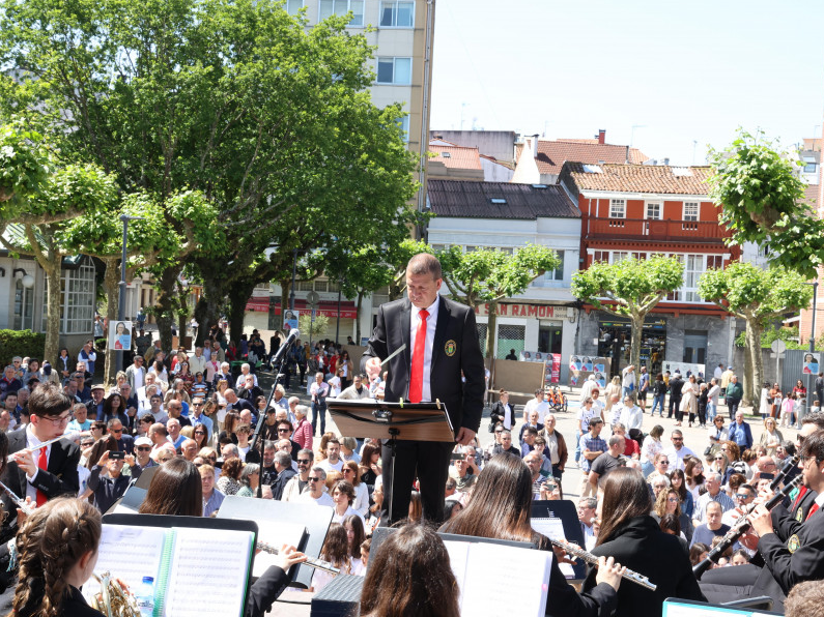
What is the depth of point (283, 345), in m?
8.383
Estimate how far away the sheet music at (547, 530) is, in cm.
498.0
